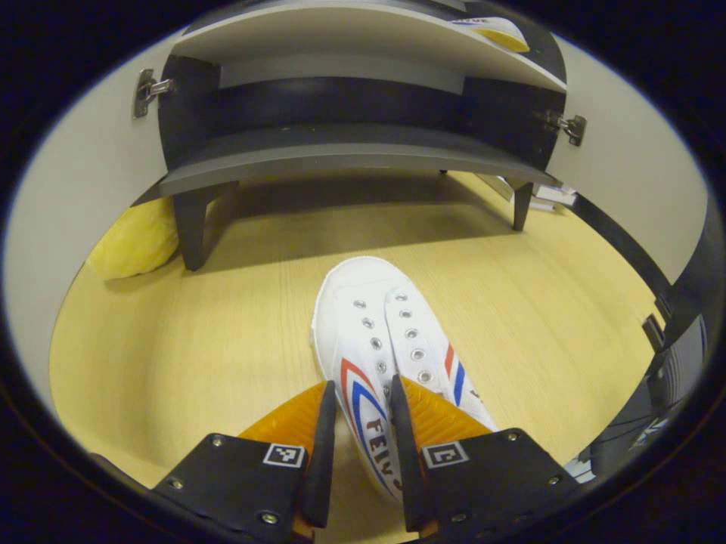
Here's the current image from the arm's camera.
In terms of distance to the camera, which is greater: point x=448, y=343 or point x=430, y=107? Point x=430, y=107.
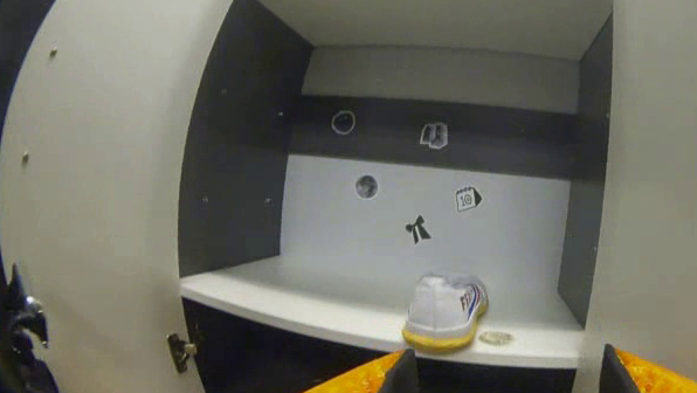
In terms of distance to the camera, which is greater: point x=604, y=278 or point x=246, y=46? Point x=246, y=46.
